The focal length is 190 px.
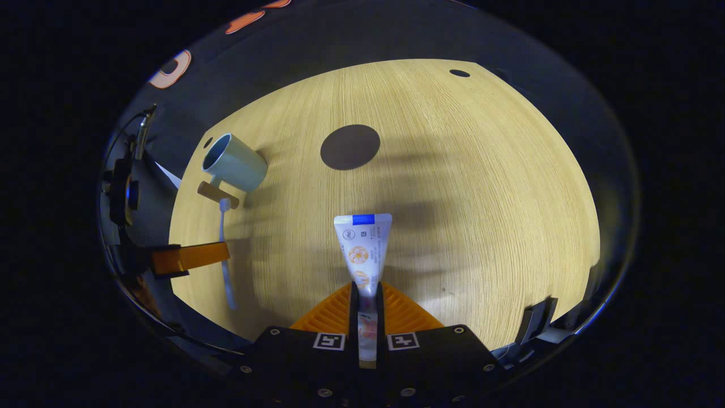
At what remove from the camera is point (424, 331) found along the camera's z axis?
68mm

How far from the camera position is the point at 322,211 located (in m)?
0.25

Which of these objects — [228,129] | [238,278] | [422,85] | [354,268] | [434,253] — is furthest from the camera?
[228,129]

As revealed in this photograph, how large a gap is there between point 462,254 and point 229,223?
398 mm

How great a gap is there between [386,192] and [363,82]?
34.7 centimetres

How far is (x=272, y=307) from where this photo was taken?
0.706ft

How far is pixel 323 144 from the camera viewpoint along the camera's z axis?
11.34 inches

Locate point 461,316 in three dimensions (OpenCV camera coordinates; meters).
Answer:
(0.120, 0.148, 0.159)

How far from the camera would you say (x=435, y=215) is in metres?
0.21

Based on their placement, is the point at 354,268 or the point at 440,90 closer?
the point at 354,268

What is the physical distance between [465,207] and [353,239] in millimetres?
157

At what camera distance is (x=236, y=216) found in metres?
0.29

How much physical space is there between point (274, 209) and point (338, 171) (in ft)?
0.41

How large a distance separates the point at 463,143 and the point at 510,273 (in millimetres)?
224

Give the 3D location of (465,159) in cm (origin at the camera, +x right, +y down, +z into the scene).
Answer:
(14.8, -8.0, 22.3)

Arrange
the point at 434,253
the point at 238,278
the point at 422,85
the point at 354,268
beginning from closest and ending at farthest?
the point at 354,268 → the point at 434,253 → the point at 238,278 → the point at 422,85

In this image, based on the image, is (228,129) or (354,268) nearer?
(354,268)

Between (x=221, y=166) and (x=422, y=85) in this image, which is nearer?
(x=221, y=166)

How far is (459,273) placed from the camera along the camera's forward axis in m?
0.18

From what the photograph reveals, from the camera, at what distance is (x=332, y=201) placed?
0.816ft

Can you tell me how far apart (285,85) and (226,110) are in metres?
0.28

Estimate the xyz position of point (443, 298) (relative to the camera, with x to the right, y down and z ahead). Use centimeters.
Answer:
(9.5, 11.9, 17.4)

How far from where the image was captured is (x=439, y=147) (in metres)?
0.24
